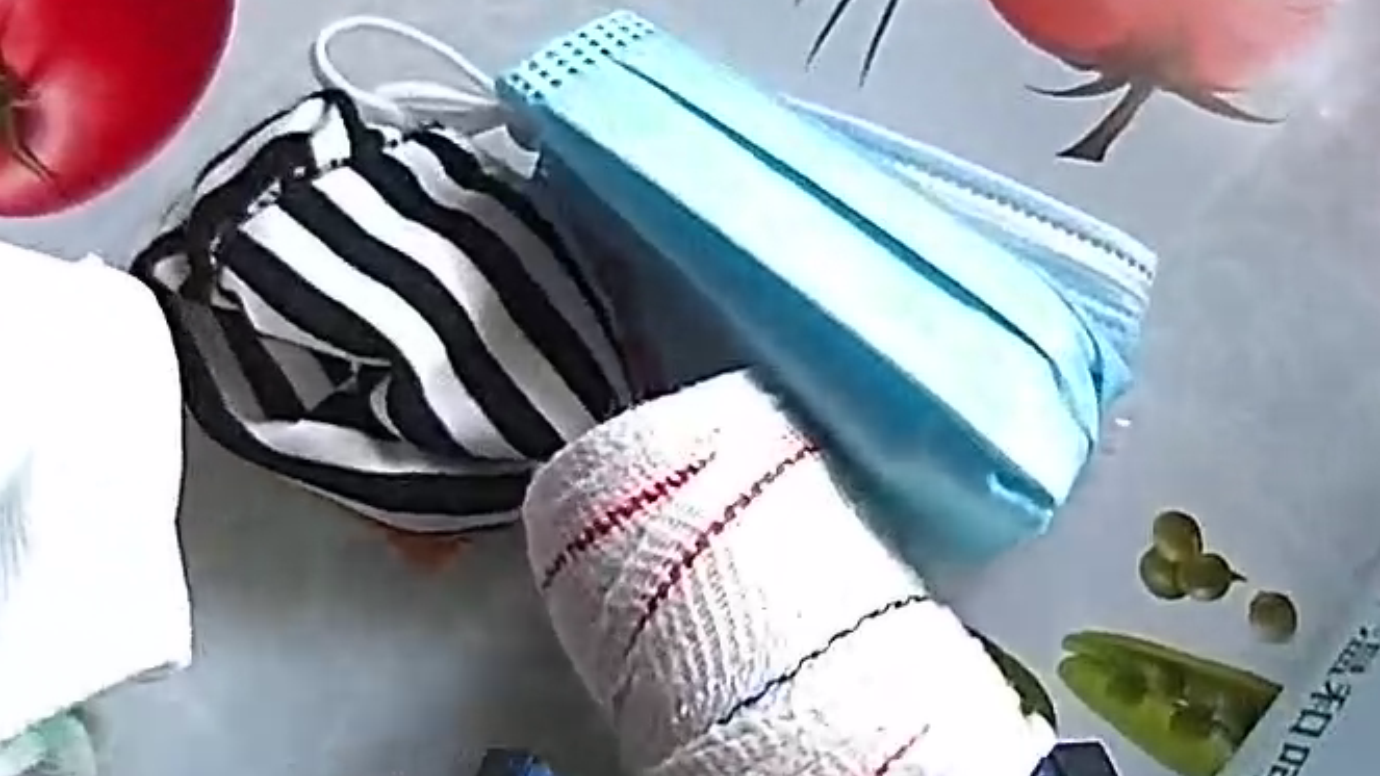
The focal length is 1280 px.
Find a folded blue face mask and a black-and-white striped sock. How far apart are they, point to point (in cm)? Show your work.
Folded blue face mask: at (850, 286), depth ≈ 14.5 cm
Black-and-white striped sock: at (371, 306), depth ≈ 15.2 cm
Offset in the image plane ≈ 5.8 cm
Depth offset = 15.2 - 14.5 = 0.7 cm
Total distance = √(offset in the image plane² + depth offset²) = √(5.8² + 0.7²) = 5.8 cm
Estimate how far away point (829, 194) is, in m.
0.15
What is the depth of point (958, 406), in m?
0.14
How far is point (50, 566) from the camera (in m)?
0.12
